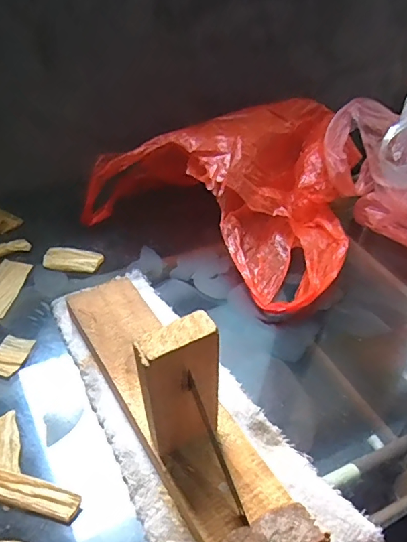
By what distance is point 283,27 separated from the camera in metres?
0.638

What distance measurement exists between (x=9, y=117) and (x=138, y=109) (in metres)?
0.149

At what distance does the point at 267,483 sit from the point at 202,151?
0.346 metres

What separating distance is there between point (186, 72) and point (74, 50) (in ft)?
0.458

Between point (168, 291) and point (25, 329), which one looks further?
point (168, 291)

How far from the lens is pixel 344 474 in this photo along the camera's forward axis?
41.3 cm

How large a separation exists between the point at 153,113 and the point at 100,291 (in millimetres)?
279

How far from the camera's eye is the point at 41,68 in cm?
50.3

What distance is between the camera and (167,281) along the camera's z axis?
461 millimetres

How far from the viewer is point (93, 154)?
22.12 inches

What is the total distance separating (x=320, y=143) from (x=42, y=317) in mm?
365

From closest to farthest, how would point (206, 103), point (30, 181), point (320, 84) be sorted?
point (30, 181), point (206, 103), point (320, 84)

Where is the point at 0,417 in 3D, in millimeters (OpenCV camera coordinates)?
(-147, 106, 326)

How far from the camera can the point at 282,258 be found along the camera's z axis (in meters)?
0.475

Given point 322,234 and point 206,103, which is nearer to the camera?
point 322,234

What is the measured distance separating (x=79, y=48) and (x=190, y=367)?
0.414 meters

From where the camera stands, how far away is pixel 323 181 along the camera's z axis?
52.2cm

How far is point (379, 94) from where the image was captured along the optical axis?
732 millimetres

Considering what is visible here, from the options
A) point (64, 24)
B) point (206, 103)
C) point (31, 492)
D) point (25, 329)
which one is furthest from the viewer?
point (206, 103)

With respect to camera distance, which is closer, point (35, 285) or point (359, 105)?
point (35, 285)

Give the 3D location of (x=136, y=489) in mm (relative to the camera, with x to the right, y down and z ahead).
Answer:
(-43, 141, 291)

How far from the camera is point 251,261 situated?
0.480 m

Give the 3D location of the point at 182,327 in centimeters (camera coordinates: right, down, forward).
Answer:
(-1.1, 3.0, 24.3)
